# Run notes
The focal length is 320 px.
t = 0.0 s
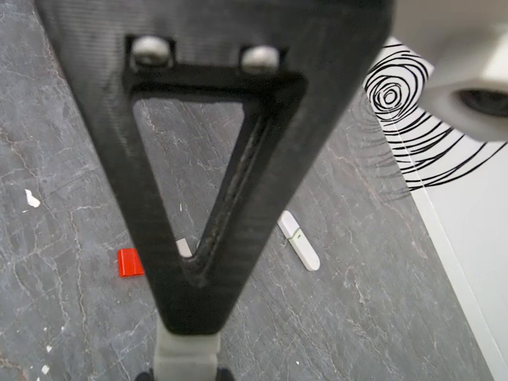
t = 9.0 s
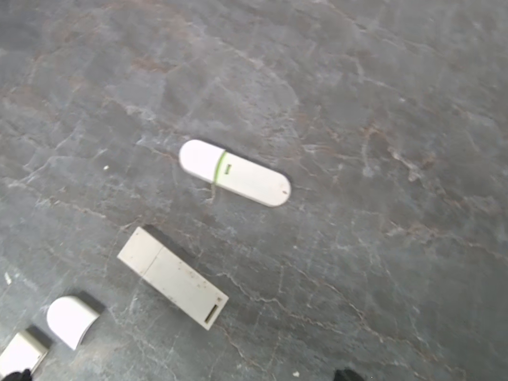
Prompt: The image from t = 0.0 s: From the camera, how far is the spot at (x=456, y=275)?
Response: approximately 21.8 inches

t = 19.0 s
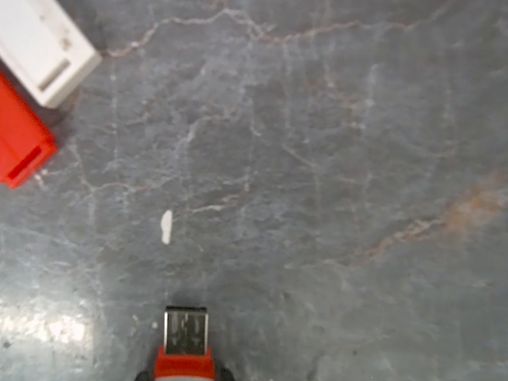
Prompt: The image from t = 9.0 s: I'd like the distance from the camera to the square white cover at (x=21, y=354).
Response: approximately 4.9 inches

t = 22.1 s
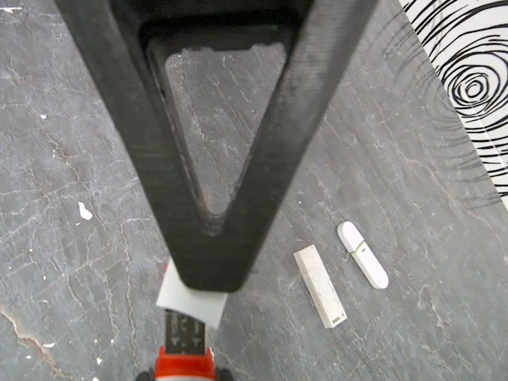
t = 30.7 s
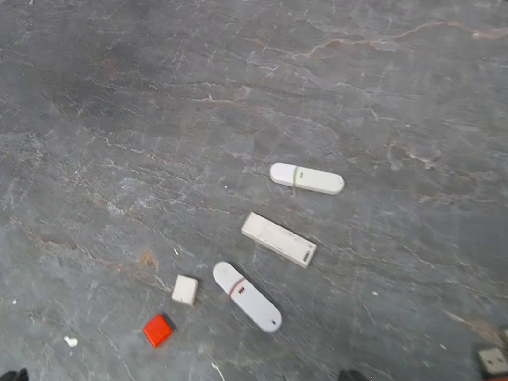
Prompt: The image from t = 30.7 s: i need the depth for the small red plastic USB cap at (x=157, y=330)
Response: approximately 8.8 inches

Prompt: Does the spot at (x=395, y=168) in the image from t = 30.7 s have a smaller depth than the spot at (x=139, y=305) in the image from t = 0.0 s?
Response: no

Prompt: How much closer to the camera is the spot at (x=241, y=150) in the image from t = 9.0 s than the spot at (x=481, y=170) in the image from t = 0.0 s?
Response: 14.0 inches

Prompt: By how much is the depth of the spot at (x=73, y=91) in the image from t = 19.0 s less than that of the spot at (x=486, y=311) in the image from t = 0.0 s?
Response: 18.4 inches

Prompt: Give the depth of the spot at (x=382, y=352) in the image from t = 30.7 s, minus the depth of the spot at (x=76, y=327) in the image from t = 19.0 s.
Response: 5.9 inches

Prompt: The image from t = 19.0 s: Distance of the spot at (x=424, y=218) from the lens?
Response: approximately 4.0 inches

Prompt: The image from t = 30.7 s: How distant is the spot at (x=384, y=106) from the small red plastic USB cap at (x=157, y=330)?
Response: approximately 11.0 inches

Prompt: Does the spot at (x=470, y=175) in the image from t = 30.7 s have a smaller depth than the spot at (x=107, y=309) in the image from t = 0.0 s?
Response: no

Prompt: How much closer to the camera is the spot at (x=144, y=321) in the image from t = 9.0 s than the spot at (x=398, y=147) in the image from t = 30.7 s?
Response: 6.6 inches

